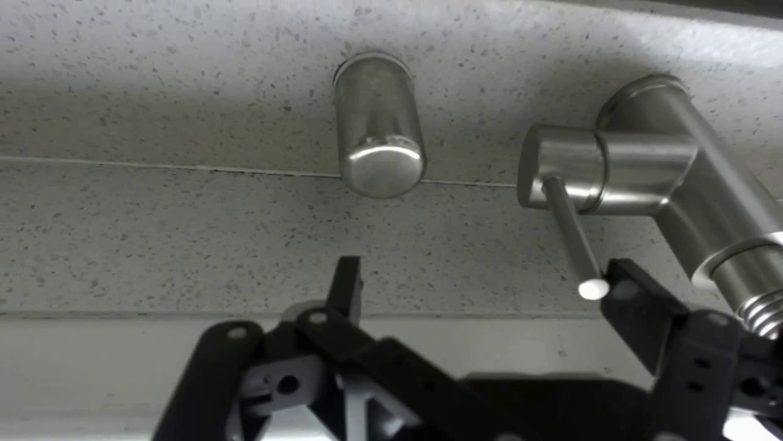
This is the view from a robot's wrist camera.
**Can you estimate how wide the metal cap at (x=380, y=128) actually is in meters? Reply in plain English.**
Side to side, the width of the metal cap at (x=380, y=128) is about 0.041m.

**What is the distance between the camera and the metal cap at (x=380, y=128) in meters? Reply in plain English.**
The image puts the metal cap at (x=380, y=128) at a depth of 0.207m.

